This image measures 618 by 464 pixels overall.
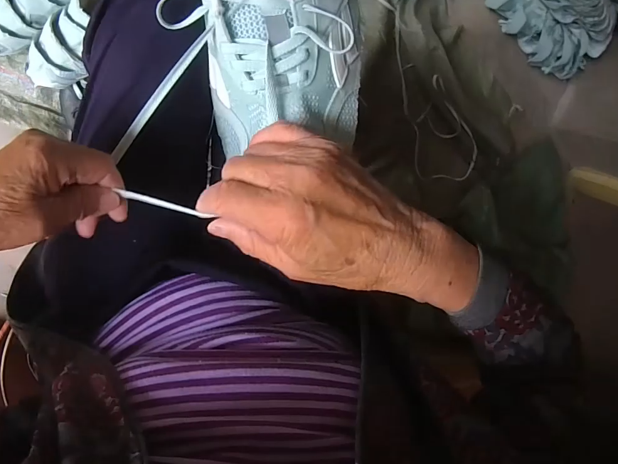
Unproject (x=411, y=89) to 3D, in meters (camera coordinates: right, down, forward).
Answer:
(0.229, -0.304, 0.773)

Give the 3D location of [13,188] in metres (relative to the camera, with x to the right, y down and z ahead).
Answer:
(-0.162, -0.028, 0.168)

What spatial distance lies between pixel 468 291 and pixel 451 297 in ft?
0.041

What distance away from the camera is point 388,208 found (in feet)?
0.740

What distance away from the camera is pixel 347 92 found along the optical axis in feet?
0.950

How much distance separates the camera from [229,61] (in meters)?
0.252

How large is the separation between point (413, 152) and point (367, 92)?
168mm

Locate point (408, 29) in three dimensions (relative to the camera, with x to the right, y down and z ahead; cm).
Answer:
(22.0, -41.1, 69.7)

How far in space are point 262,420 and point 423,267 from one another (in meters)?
0.133

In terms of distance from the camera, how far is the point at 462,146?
2.713 ft

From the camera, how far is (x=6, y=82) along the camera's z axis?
531 mm

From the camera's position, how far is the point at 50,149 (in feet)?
0.607

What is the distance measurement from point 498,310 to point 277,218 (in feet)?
0.560

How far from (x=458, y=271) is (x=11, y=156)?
0.283m

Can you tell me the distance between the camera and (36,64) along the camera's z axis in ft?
1.531

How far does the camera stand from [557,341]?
0.867ft

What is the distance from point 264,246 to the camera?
0.759 feet

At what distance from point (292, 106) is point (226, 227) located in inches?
3.90
